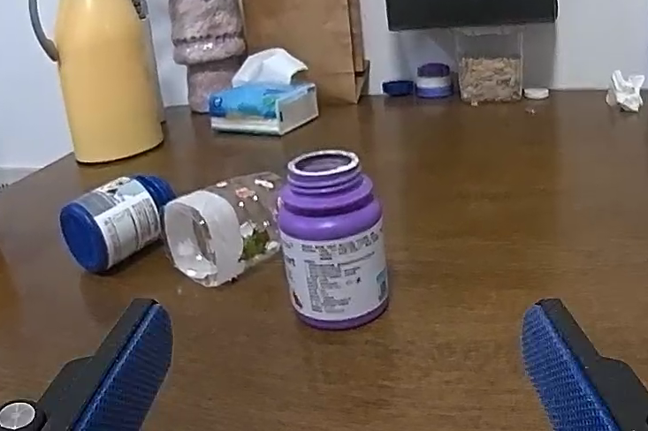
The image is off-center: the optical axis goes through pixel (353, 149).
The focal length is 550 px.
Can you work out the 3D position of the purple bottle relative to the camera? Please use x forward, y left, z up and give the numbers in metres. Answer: (0.297, 0.010, -0.030)
